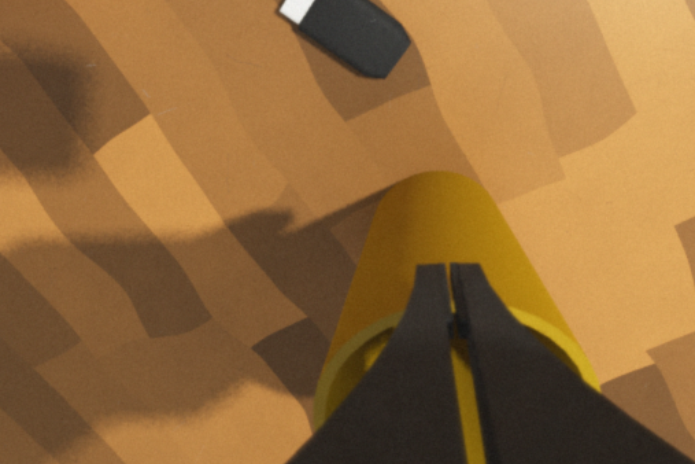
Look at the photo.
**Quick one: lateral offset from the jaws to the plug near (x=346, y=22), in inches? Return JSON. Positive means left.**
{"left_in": 1.0}

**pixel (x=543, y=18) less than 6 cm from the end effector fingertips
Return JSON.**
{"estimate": false}

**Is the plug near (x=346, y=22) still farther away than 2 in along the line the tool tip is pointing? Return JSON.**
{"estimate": true}

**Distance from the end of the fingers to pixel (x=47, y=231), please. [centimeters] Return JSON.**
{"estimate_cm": 18.6}

